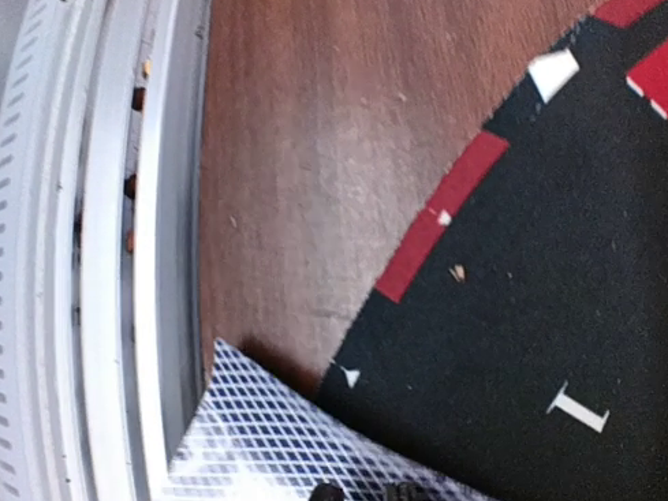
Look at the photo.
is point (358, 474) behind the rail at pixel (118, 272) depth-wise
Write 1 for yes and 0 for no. 0
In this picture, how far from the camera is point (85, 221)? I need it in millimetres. 155mm.
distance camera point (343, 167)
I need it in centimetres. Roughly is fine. It's roughly 12cm from the lens.
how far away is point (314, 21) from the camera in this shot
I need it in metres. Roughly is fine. Approximately 0.12m.
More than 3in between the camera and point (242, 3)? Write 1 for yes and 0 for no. 1
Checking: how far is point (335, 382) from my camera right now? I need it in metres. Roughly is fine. 0.11m.
